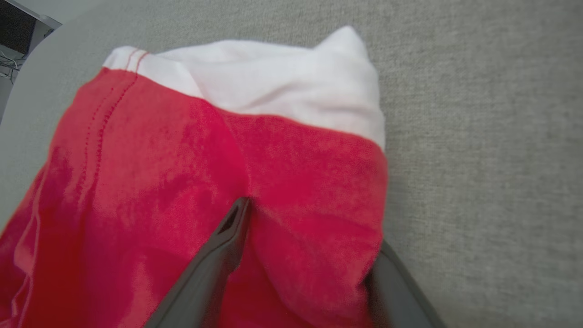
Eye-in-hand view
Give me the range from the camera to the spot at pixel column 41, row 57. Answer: Estimated at 28.4 cm.
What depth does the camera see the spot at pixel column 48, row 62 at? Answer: Somewhere near 26.4 cm.
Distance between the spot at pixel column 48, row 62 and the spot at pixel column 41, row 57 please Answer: Estimated: 4.5 cm.
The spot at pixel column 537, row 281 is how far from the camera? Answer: Somewhere near 5.9 cm.
